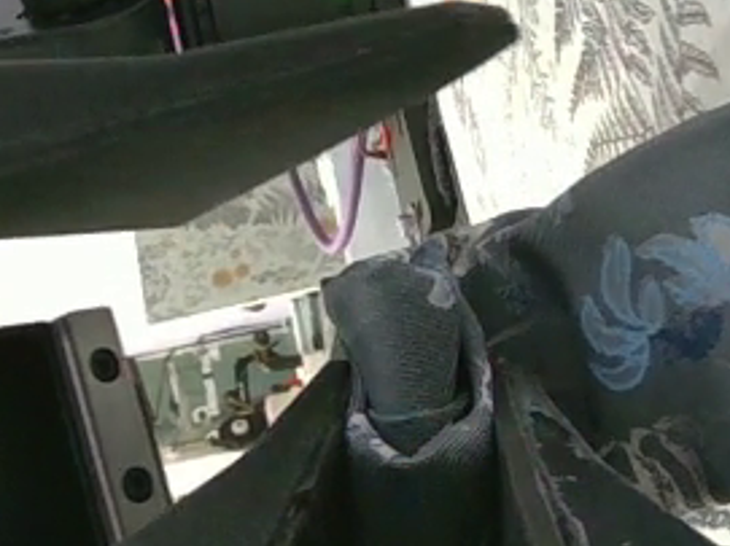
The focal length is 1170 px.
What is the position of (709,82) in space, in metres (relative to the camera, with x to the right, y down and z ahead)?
(0.051, -0.028, 0.168)

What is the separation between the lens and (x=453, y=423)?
0.379 ft

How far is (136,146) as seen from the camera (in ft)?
0.47

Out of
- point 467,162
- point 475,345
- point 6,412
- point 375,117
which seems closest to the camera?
point 475,345

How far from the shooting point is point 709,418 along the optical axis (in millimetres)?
126

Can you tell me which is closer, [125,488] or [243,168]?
[243,168]

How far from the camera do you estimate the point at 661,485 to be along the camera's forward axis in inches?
5.25

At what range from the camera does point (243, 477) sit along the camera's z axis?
0.10 meters

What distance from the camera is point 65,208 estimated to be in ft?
0.52

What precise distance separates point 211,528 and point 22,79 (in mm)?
75

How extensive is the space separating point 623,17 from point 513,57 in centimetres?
8.4

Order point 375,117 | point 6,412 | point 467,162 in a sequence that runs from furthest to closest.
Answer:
point 467,162, point 6,412, point 375,117

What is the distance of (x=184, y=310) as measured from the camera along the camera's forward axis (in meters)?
2.35

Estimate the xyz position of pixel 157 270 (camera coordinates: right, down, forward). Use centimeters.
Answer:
(-40.3, -0.7, 232.1)

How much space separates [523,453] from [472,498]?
0.037ft

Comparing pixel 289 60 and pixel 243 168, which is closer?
pixel 289 60

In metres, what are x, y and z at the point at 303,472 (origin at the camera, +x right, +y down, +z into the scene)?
(-0.005, 0.017, 0.099)

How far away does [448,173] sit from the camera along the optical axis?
0.39 meters

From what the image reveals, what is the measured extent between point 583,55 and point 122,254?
2.11 m

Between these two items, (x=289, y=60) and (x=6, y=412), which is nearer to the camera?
(x=289, y=60)

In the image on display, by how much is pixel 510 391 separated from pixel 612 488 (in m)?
0.03

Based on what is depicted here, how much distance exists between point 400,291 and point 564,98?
0.13 meters

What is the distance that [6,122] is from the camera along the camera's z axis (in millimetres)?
140
